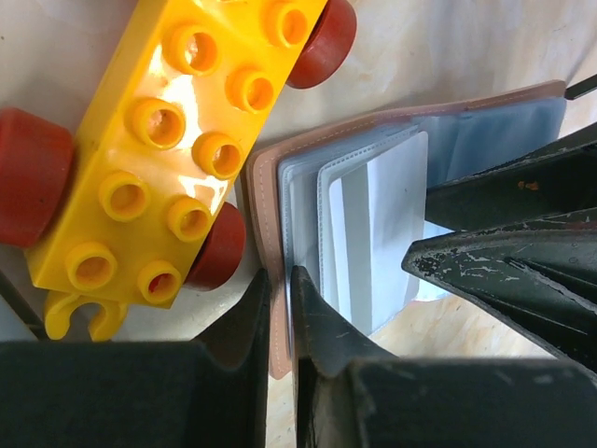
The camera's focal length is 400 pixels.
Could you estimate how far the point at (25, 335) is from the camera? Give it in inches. 3.3in.
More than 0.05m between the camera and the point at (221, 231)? Yep
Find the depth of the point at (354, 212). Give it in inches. Maybe 6.1in.
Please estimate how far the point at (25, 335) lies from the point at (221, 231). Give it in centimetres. About 4.9cm.
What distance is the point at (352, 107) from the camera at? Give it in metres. 0.150m, roughly.
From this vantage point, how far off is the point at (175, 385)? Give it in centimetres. About 3.2cm from the camera.
